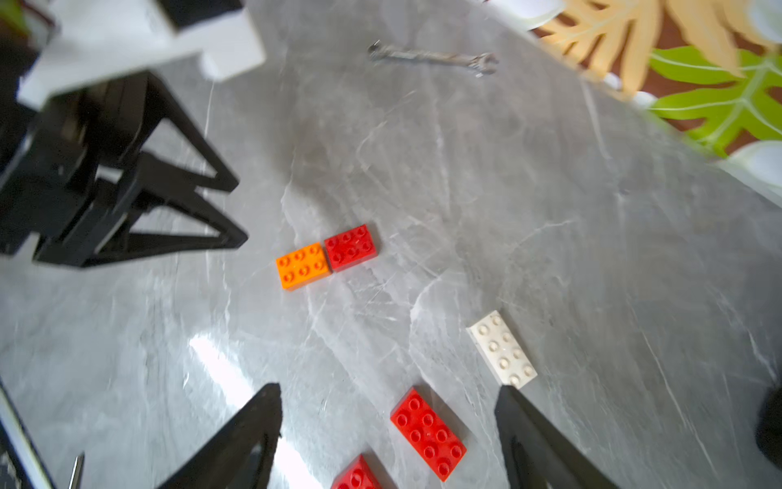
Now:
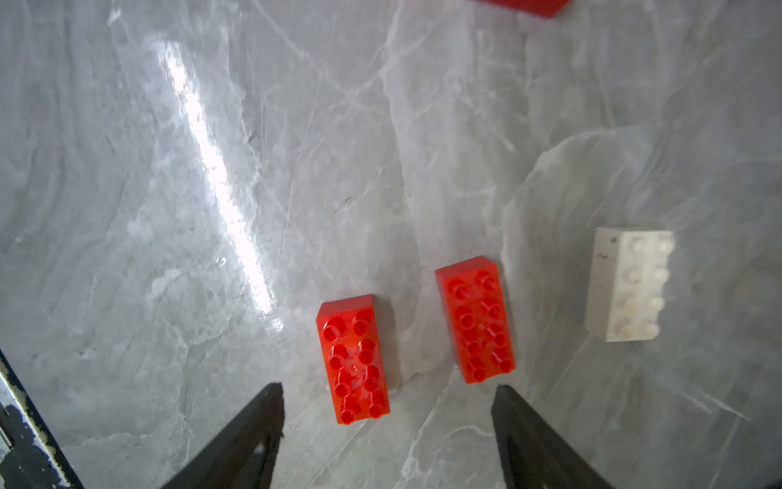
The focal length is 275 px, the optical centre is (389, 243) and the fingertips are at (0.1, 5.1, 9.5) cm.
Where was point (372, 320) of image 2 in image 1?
[365, 473]
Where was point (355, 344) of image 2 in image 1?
out of view
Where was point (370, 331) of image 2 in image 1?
[367, 481]
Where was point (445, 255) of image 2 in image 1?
[391, 399]
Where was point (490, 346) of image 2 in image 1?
[441, 445]
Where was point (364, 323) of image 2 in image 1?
[358, 477]
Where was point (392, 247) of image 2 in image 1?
[358, 414]
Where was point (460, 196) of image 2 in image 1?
[381, 360]
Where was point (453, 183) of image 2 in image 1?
[373, 355]
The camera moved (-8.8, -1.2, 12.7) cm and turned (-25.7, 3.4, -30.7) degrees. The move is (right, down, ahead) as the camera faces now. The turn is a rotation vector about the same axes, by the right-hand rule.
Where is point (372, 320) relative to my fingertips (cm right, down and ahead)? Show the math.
In image 1: (365, 473)
Lens distortion: small, but non-square pixels can throw off triangulation
Depth by eye ≈ 15.3 cm
Right of the camera ≈ -0.9 cm
Down from the camera ≈ 4.0 cm
From the fingertips = (right, down, depth) − fingertips = (-0.9, 4.0, 15.3) − (0.1, 5.1, 9.5) = (-1.0, -1.1, 5.8) cm
Is that point where the fingertips would close? no
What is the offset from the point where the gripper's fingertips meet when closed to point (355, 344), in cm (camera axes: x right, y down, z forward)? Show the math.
In image 1: out of view, so can't triangulate
Depth by eye ≈ 15.4 cm
Right of the camera ≈ -1.9 cm
Down from the camera ≈ 5.3 cm
From the fingertips = (right, down, depth) − fingertips = (-1.9, 5.3, 15.4) − (0.1, 5.1, 9.5) = (-2.0, 0.2, 5.9) cm
Is that point where the fingertips would close? no
